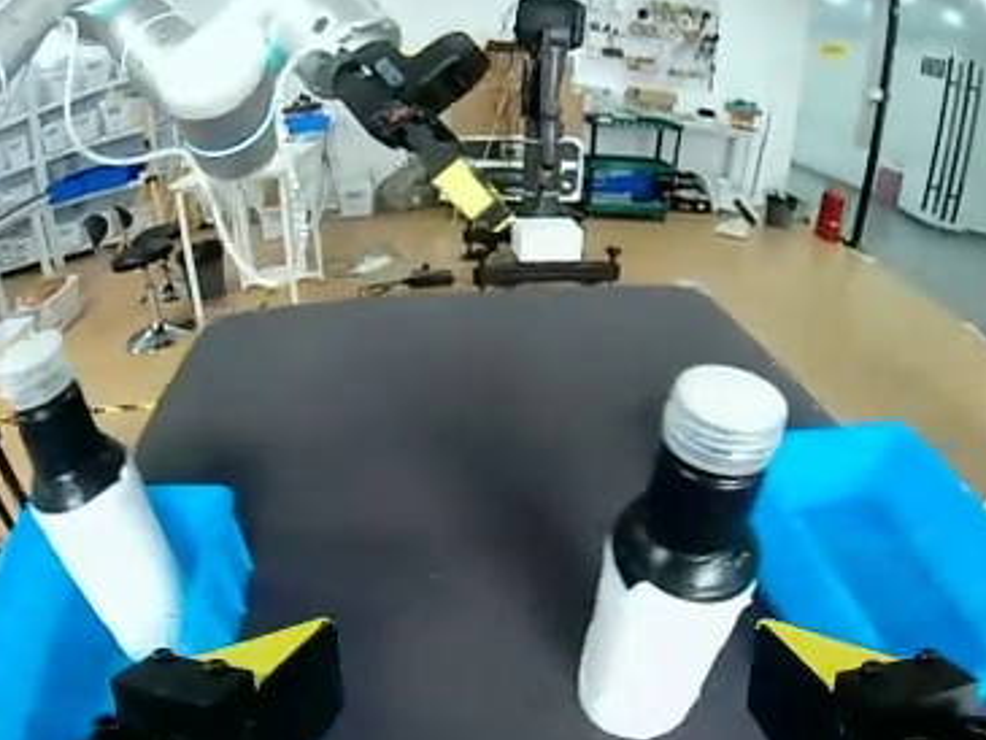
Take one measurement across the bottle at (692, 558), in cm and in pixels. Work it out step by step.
True span ≈ 5.9 cm
Edge pixels: (616, 526), (756, 585)
Apparent span = √((756 − 616)² + (585 − 526)²) = 152 px
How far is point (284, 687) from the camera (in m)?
0.08
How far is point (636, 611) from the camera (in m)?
0.21
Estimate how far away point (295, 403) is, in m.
0.49
